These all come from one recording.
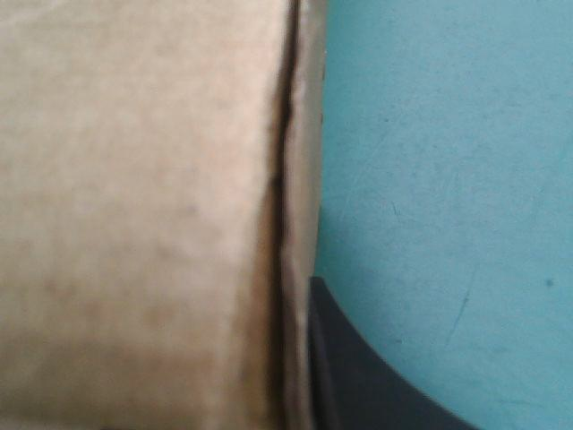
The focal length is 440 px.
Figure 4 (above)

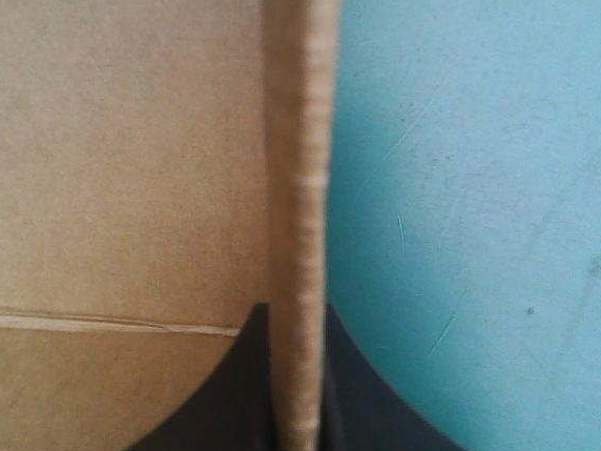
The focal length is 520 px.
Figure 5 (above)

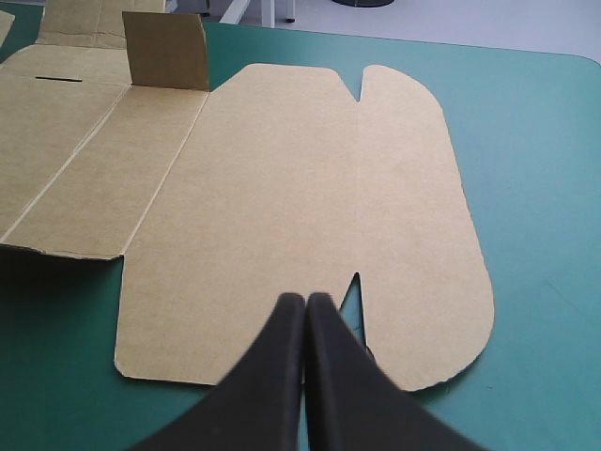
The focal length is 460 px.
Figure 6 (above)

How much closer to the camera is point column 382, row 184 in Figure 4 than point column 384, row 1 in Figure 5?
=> 53 millimetres.
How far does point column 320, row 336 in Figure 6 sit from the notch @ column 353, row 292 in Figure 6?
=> Approximately 246 millimetres.
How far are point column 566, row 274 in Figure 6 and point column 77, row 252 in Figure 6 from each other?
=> Approximately 373 millimetres.
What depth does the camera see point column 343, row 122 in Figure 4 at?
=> Approximately 245 millimetres.
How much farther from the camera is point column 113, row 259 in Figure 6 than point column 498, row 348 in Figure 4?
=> 161 millimetres.
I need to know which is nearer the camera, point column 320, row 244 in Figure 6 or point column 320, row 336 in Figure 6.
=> Point column 320, row 336 in Figure 6.
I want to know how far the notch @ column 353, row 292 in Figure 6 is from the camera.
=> Approximately 336 millimetres.
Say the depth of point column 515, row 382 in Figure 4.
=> Approximately 184 millimetres.
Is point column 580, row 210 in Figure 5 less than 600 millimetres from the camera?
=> Yes.
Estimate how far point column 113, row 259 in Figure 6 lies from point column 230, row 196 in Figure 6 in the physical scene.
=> Approximately 110 millimetres.
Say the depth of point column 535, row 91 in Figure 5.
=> Approximately 265 millimetres.
